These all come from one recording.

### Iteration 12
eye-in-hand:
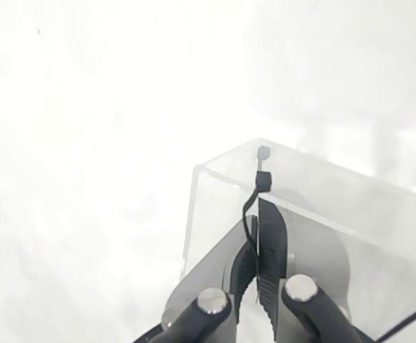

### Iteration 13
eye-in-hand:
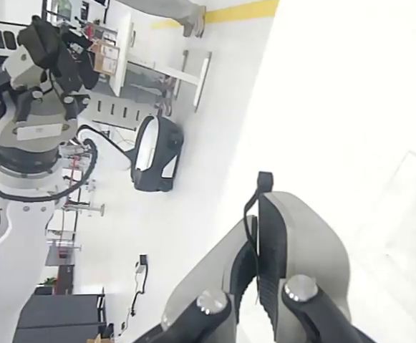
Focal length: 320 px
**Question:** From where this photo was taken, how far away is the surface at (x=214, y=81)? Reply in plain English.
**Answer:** Along the camera's viewing axis, the surface at (x=214, y=81) is 258.1 centimeters out.

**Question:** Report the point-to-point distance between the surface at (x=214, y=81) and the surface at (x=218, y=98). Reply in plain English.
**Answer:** The Euclidean distance from the surface at (x=214, y=81) to the surface at (x=218, y=98) measures 18.6 centimeters.

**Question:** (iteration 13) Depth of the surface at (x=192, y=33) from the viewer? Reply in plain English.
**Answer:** The distance between the camera and the surface at (x=192, y=33) comes out to 315.2 centimeters.

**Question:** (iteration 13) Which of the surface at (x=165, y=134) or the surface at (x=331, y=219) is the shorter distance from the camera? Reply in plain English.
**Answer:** Comparing the surface at (x=165, y=134) with the surface at (x=331, y=219), the nearer to the camera is the surface at (x=331, y=219).

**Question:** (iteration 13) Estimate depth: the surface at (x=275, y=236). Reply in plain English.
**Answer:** The z-distance from the camera to the surface at (x=275, y=236) is 10.5 centimeters.

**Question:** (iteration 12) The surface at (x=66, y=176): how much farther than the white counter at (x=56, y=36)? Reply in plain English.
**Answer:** Measured from the camera, the surface at (x=66, y=176) sits behind the white counter at (x=56, y=36) by 3.0 centimeters.

